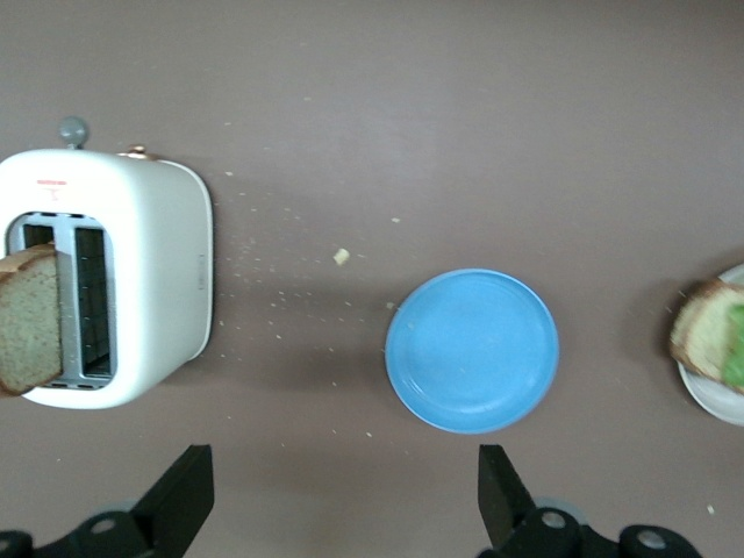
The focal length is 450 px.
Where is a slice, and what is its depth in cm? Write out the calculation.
Position in the image: (29, 295)
Opposite edges: (30, 248), (30, 388)
Size in pixels = 388 - 248 = 140 px
True size ~ 11.1 cm
Distance from the camera = focal length * true size / size in pixels = 450 * 11.1 / 140 = 35.7 cm
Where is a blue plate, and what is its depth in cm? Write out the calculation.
Position in the image: (471, 349)
Opposite edges: (386, 351), (558, 351)
Size in pixels = 558 - 386 = 172 px
True size ~ 19.9 cm
Distance from the camera = focal length * true size / size in pixels = 450 * 19.9 / 172 = 52.1 cm
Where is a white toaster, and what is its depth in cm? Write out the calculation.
Position in the image: (124, 217)
Opposite edges: (106, 154), (106, 407)
Size in pixels = 407 - 154 = 253 px
True size ~ 21.5 cm
Distance from the camera = focal length * true size / size in pixels = 450 * 21.5 / 253 = 38.2 cm
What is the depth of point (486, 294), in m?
0.53
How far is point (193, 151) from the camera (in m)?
0.51
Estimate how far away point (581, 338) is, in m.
0.54
